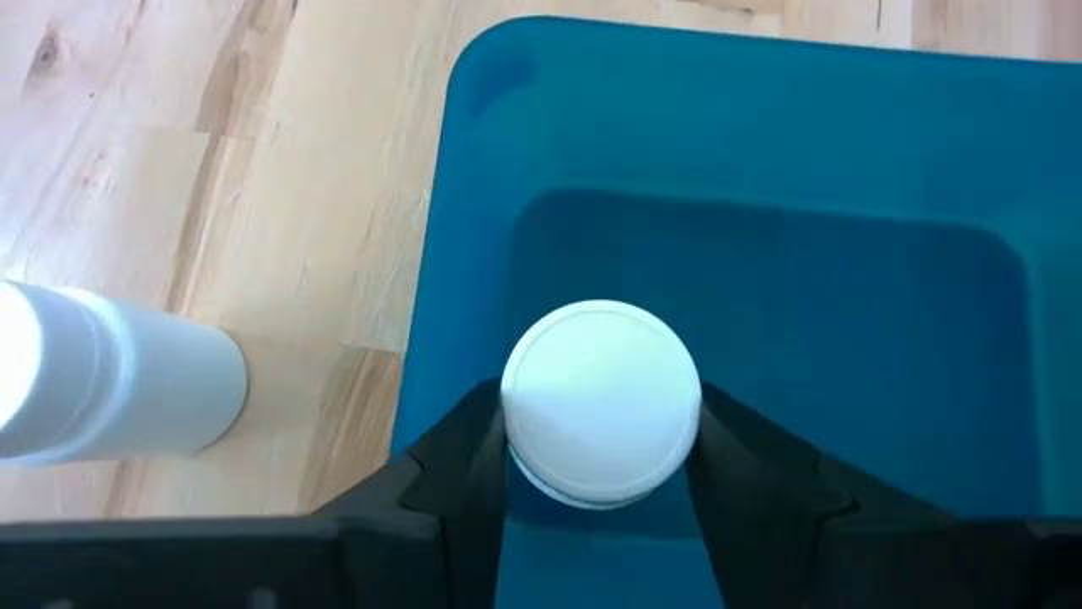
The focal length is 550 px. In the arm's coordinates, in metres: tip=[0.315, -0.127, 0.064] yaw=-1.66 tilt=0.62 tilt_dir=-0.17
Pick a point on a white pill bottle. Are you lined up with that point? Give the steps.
White pill bottle: pixel (604, 403)
Going straight down, the gripper lands at: (596, 405)
Gap right in the image ≈ -0.001 m
Gap up in the image ≈ -0.001 m
Image right, in the arm's axes = (cos(yaw), sin(yaw)) = (cos(-1.66), sin(-1.66)) = (-0.089, -0.996)
Image up, in the arm's axes = (-sin(yaw), cos(yaw)) = (0.996, -0.089)
Move = gap right · image right + gap up · image up = -0.001 · (-0.089, -0.996) + (-0.001) · (0.996, -0.089) = (-0.001, 0.001) m
New position = tip + move = (0.315, -0.127) + (-0.001, 0.001) = (0.314, -0.126) m
Distance to move = √((-0.001)² + 0.001²) = 0.001 m
Lined up (within 0.02 m)? 0.001 < 0.02, so yes
